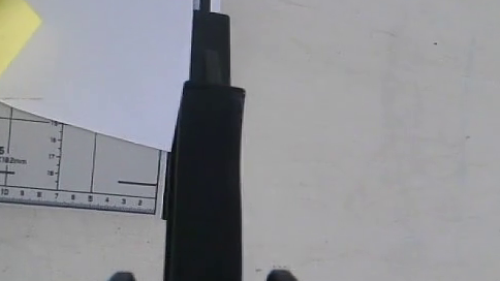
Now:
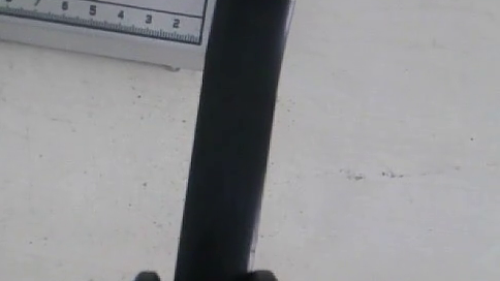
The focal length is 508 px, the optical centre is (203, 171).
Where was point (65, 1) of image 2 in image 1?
[73, 194]
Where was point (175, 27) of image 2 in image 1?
[139, 205]
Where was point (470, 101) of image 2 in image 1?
[325, 218]
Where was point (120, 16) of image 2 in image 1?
[106, 200]
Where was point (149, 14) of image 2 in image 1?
[123, 198]
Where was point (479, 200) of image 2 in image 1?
[333, 279]
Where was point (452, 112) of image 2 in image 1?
[315, 225]
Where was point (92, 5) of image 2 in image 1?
[89, 195]
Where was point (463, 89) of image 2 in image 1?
[321, 211]
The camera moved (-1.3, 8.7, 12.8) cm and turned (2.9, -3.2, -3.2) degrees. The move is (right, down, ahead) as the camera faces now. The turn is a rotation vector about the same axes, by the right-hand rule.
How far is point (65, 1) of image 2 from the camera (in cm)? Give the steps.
Match in image 1: (73, 194)
Lens distortion: small
Without the rotation = (73, 194) rotated by (-2.9, 3.2, 3.2) degrees = (101, 213)
Parallax in y = 213 - 1 = 212 px
Pixels from centre = 213 - 171 = 42 px
Depth = (focal length * move down - pixels from centre * move ahead) / parallax = (508 * 8.7 - 42 * 12.8) / 212 = (4419.6 - 537.6) / 212 = 3882 / 212 = 18.3 cm
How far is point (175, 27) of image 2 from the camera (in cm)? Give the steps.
Match in image 1: (139, 205)
Lens distortion: small
Without the rotation = (139, 205) rotated by (-2.9, 3.2, 3.2) degrees = (165, 228)
Parallax in y = 228 - 27 = 201 px
Pixels from centre = 228 - 171 = 57 px
Depth = (focal length * move down - pixels from centre * move ahead) / parallax = (508 * 8.7 - 57 * 12.8) / 201 = (4419.6 - 729.6) / 201 = 3690 / 201 = 18.4 cm
